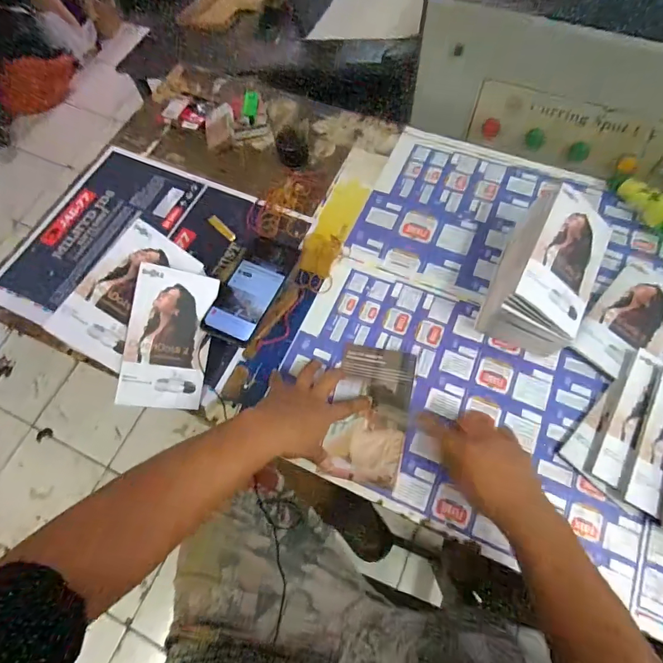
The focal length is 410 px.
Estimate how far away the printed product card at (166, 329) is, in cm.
52.3
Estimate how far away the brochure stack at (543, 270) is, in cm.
53.7
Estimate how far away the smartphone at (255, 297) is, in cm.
55.7
